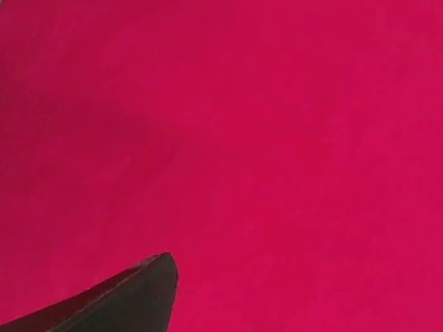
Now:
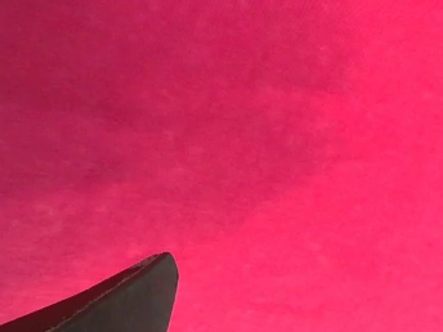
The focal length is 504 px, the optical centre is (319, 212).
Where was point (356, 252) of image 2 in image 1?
[279, 320]
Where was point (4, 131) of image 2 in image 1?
[53, 210]
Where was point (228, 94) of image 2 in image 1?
[201, 196]
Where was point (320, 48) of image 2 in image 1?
[259, 170]
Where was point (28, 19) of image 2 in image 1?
[87, 140]
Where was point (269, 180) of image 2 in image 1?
[222, 258]
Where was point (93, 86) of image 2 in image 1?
[117, 184]
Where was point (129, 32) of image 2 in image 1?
[145, 152]
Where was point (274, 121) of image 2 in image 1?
[228, 216]
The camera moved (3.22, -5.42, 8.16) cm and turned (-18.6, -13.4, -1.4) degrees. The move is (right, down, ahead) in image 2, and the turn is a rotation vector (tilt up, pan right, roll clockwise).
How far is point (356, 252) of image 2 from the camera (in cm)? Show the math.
Match in image 1: (279, 320)
Lens distortion: small
With the camera's turn undone = (279, 320) rotated by (18.6, 13.4, 1.4) degrees = (398, 154)
Parallax in y = 154 - 252 = -98 px
Pixels from centre = 154 - 212 = -58 px
Depth = (focal length · move down - pixels from centre · move ahead) / parallax = (504 · (-5.42) - (-58) · 8.16) / (-98) = (-2731.68 - (-473.28)) / (-98) = -2258.4 / (-98) = 23.0 cm
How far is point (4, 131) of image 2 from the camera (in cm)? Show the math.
Match in image 1: (53, 210)
Lens distortion: small
With the camera's turn undone = (53, 210) rotated by (18.6, 13.4, 1.4) degrees = (182, 42)
Parallax in x = 182 - 4 = 178 px
Pixels from centre = 182 - 319 = -137 px
Depth = (focal length · move right - pixels from centre · move ahead) / parallax = (504 · 3.22 - (-137) · 8.16) / 178 = (1622.88 - (-1117.92)) / 178 = 2740.8 / 178 = 15.4 cm
